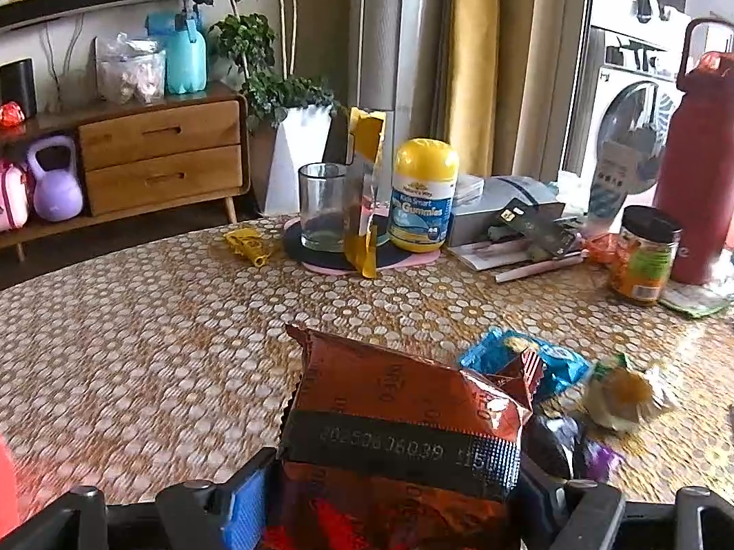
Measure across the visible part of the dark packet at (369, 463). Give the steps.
Actual span ≈ 5.6 cm
Edge pixels: (279, 454), (517, 479)
Apparent span = √((517 − 279)² + (479 − 454)²) = 239 px
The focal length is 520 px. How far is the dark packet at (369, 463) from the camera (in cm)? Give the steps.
Distance from the camera = focal length × actual span / apparent span = 520 × 5.6 / 239 = 12.2 cm
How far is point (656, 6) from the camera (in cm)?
141.4
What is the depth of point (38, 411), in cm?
30.2
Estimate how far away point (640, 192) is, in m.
0.55
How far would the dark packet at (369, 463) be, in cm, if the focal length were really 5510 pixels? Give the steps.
Distance from the camera = focal length × actual span / apparent span = 5510 × 5.6 / 239 = 129.1 cm
